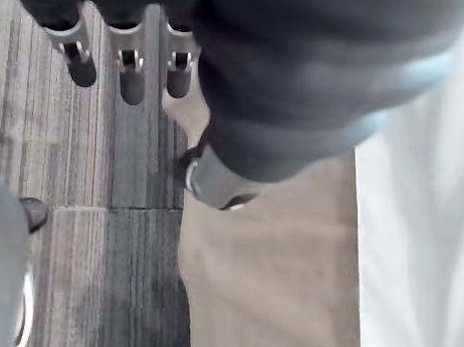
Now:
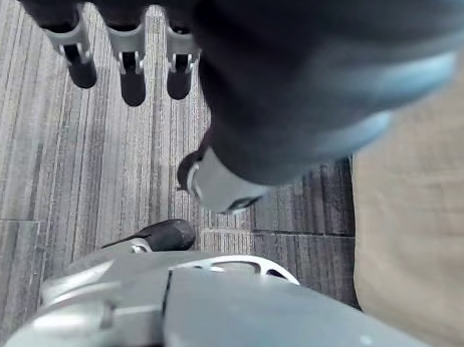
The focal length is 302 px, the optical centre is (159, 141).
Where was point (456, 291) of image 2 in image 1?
[237, 264]
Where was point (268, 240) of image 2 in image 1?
[122, 216]
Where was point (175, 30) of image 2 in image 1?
on the gripper
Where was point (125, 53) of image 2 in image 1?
on the gripper
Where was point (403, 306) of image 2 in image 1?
[205, 275]
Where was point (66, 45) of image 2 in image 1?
on the gripper
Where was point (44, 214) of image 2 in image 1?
out of view
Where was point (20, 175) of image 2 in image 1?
out of view
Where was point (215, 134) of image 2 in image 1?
on the gripper
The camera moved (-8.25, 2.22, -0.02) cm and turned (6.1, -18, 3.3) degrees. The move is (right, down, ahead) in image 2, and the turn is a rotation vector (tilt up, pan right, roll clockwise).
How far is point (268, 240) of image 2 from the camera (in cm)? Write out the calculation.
Same point in image 1: (122, 216)
Lens distortion: small
Without the rotation = (122, 216) rotated by (-6.1, 18, -3.3) degrees = (224, 252)
Shift in x = 224 - 268 = -44 px
Pixels from centre = 224 - 159 = 65 px
Depth = (focal length * move right - pixels from centre * move ahead) / shift = (302 * (-8.25) - 65 * (-0.02)) / (-44) = (-2491.5 - (-1.3)) / (-44) = -2490.2 / (-44) = 56.6 cm
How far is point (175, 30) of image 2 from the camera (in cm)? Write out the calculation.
Same point in image 1: it moves with the camera, so can't triangulate
Depth: about 13.8 cm
